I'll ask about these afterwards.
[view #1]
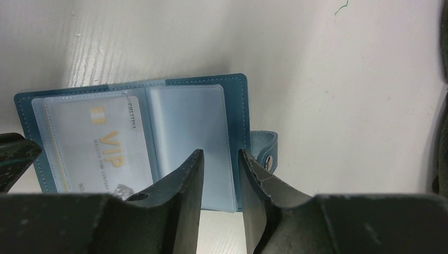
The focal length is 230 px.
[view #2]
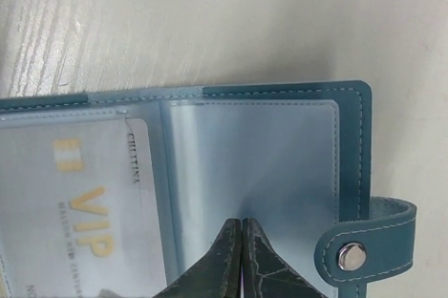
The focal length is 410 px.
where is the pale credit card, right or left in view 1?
left
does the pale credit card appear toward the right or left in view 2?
left
